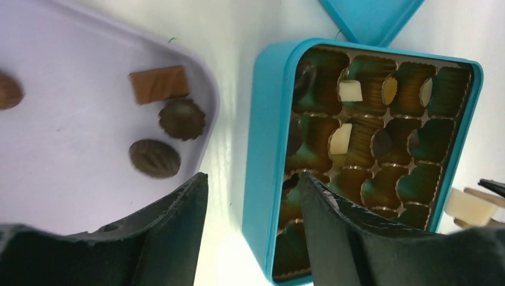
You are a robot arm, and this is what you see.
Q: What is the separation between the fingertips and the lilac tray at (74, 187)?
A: 125 mm.
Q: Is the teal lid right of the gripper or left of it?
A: Right.
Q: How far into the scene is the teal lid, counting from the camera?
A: 219 mm.
